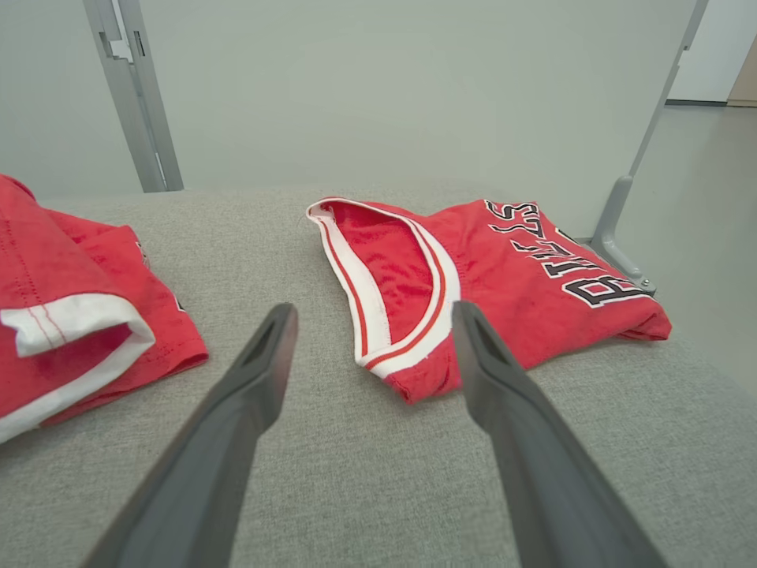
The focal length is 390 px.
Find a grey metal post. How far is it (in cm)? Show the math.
Position in the image: (132, 94)
Edge pixels: (113, 100), (158, 88)
Size in pixels = √((158 − 113)² + (100 − 88)²) = 47 px
Physical size ≈ 7.6 cm
Distance = focal length × physical size / size in pixels = 390 × 7.6 / 47 = 63.1 cm
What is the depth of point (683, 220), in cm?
166.5
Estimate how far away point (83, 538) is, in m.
0.156
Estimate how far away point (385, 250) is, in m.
0.277
